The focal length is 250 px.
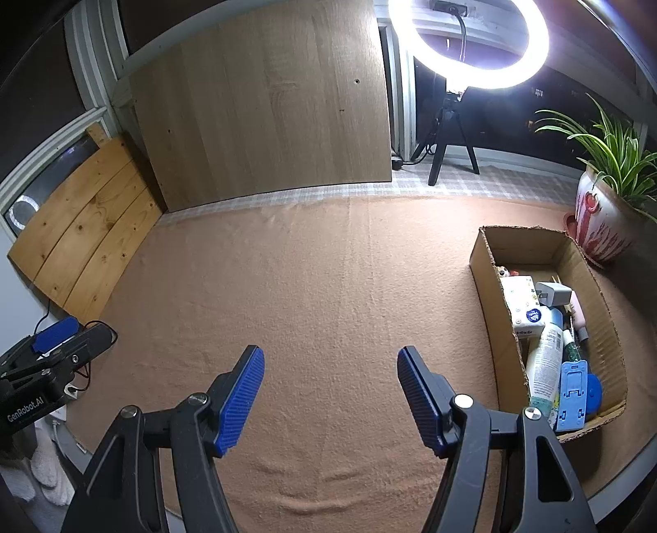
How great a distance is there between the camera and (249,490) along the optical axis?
0.611ft

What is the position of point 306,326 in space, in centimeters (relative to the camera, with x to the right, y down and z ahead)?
(-2.7, 5.1, 29.9)

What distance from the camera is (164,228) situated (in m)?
0.512

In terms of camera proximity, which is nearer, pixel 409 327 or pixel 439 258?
pixel 409 327

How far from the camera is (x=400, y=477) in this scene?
7.11 inches

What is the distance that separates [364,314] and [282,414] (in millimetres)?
148

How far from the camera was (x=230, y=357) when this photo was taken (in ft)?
0.943

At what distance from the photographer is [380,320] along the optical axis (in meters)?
0.290

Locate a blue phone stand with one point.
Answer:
(573, 394)

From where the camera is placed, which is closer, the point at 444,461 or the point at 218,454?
the point at 218,454

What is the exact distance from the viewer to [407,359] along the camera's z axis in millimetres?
95

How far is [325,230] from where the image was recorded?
400 mm

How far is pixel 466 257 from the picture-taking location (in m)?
0.325

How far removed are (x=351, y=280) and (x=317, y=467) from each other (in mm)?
229

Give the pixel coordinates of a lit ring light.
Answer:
[467, 41]

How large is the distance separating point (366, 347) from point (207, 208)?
475 millimetres

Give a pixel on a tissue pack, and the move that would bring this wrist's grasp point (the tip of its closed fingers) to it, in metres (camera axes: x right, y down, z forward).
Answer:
(521, 301), offset (0.211, -0.018, 0.093)

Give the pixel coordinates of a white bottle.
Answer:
(543, 360)

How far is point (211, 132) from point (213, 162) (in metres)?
0.070

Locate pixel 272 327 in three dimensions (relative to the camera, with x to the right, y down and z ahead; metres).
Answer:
(-0.071, 0.054, 0.306)

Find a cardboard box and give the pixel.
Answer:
[484,262]

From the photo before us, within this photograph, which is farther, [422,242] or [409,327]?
[422,242]

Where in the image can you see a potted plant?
(599, 209)
